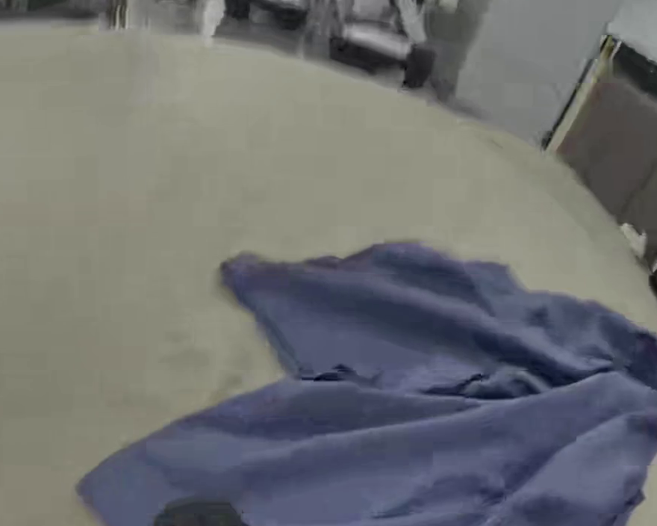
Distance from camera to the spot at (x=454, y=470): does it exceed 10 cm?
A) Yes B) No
A)
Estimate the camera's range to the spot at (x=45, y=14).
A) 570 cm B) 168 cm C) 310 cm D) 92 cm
D)
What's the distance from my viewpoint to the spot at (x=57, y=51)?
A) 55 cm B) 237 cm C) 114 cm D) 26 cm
A)
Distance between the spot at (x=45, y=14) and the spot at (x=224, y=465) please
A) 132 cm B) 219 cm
A)
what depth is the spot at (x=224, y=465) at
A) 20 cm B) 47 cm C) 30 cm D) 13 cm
A)
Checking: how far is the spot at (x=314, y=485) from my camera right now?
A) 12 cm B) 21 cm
B)
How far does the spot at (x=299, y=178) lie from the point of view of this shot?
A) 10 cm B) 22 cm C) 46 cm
C)
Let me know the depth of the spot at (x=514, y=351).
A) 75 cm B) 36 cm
B)
